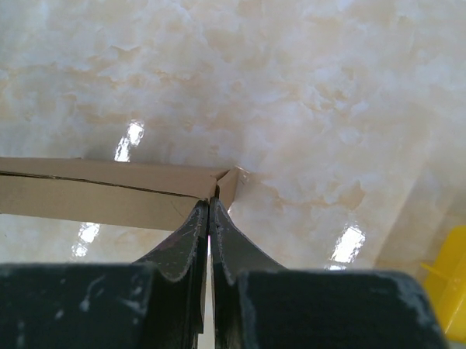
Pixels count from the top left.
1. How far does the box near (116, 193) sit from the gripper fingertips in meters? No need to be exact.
0.05 meters.
